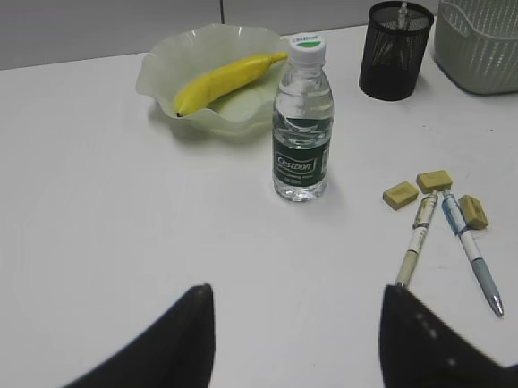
**Question:** For alignment with the bottle, what lateral step should the arm take, in cm? A rough figure will do.
**Answer:** Right: 1 centimetre.

**Question:** What lateral correction lines the TCP up with the yellowish eraser at [404, 192], in cm? A rough figure will do.
**Answer:** Right: 12 centimetres.

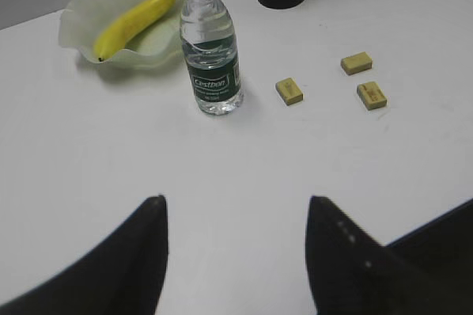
**Question:** For alignment with the small olive-yellow eraser at [371, 94], what lateral step should the arm take, in cm? A rough figure will do.
**Answer:** Right: 16 centimetres.

**Question:** What lateral correction lines the TCP up with the yellowish eraser at [288, 89], in cm? A rough figure will do.
**Answer:** Right: 7 centimetres.

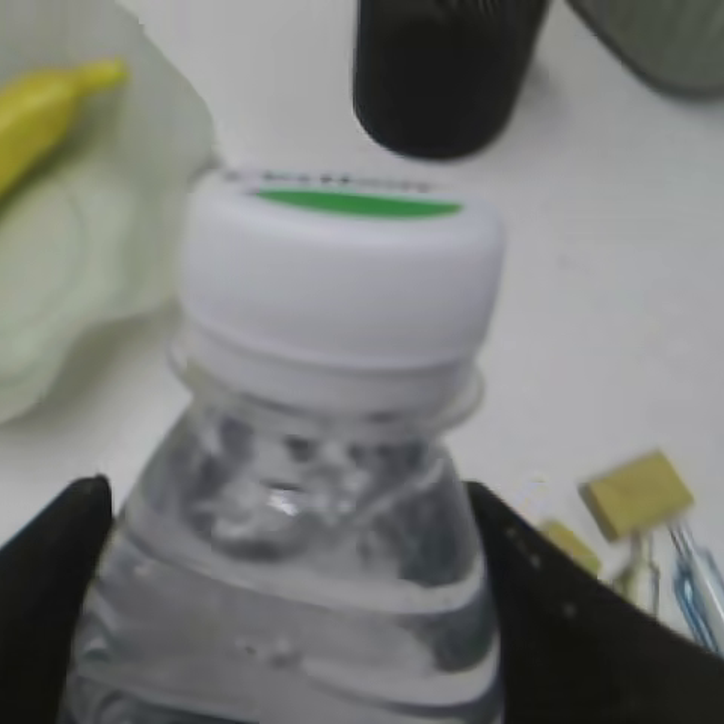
**Question:** For alignment with the yellowish eraser at [640, 496], what lateral step should the arm take, in cm? A rough figure will do.
**Answer:** Right: 13 centimetres.

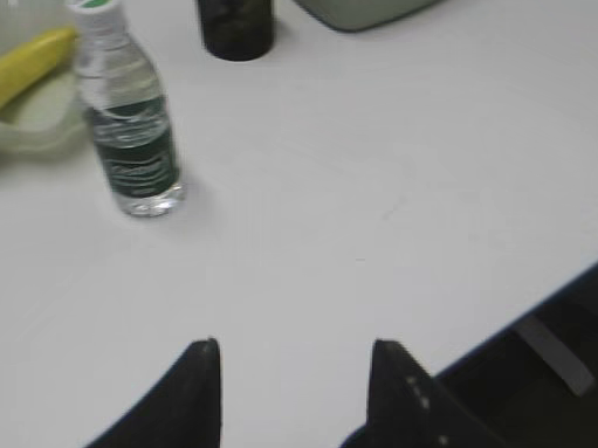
**Question:** For alignment with the bottle at [121, 92], what lateral step should the arm take, in cm? A rough figure will do.
**Answer:** Left: 11 centimetres.

